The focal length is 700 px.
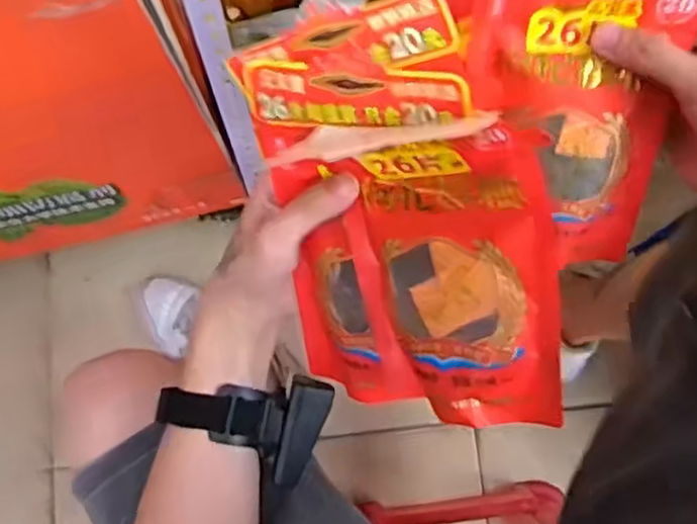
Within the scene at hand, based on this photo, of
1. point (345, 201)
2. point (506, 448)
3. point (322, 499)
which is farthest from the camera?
point (506, 448)

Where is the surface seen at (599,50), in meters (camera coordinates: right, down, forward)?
(0.139, -0.117, 0.388)

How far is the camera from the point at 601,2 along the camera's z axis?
1.245 feet

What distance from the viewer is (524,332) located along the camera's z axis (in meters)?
0.35

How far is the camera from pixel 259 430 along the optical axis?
0.44 metres

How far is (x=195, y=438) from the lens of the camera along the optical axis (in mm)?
419

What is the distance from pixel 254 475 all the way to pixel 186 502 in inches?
1.79

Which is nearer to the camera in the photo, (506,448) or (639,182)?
(639,182)

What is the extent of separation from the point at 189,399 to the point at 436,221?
0.18 m

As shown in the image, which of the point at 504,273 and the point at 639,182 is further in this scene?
the point at 639,182

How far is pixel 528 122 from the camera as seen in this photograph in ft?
1.32

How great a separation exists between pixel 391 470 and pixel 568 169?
705 mm

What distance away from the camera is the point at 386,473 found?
1020 millimetres

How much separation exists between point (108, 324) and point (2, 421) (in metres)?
0.27

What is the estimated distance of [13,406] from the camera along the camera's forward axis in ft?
3.79

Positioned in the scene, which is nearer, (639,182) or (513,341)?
(513,341)

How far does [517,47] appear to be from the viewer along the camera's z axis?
0.40 m

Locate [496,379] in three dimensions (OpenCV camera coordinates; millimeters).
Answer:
(77, 61, 365)

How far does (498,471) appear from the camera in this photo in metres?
0.97

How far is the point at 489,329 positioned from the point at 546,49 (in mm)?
165

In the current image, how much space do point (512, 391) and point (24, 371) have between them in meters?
1.04

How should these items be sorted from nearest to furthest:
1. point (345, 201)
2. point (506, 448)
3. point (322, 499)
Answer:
point (345, 201) < point (322, 499) < point (506, 448)

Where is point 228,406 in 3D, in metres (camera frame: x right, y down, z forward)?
(-0.072, 0.087, 0.422)
